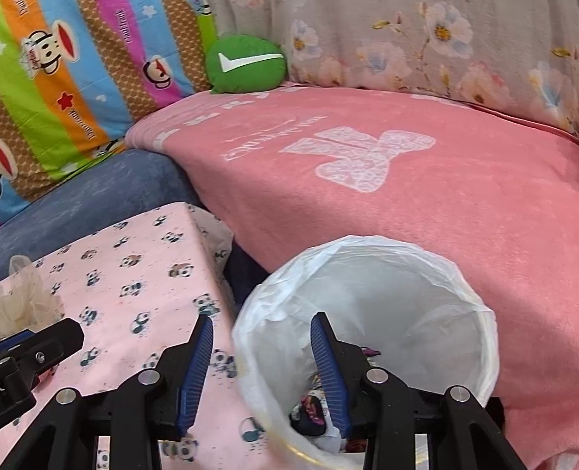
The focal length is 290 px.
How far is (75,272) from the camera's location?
1.249 ft

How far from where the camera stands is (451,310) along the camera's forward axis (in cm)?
27.5

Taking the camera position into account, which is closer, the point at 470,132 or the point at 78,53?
the point at 470,132

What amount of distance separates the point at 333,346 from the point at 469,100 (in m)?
0.93

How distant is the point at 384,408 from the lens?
0.06 m

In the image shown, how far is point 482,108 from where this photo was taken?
668mm

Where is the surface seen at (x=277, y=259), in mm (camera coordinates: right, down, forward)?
(-23, 46, 540)

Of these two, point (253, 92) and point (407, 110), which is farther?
point (253, 92)

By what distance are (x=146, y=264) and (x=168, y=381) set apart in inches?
13.79

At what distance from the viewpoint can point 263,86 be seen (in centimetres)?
110.6

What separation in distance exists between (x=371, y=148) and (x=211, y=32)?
1.06 m

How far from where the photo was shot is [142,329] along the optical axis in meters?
0.29

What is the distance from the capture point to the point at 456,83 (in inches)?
26.95

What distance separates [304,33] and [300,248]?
36.26 inches

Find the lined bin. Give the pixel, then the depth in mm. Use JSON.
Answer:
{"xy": [375, 274], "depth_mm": 333}

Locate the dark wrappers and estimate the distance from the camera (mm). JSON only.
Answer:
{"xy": [311, 408], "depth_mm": 350}

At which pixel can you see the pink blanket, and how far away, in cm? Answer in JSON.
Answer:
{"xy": [422, 200], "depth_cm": 35.3}

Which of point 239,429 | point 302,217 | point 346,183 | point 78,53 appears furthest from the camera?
point 78,53

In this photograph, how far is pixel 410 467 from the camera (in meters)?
0.04

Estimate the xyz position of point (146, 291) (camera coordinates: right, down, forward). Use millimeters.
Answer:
(-184, 73, 333)
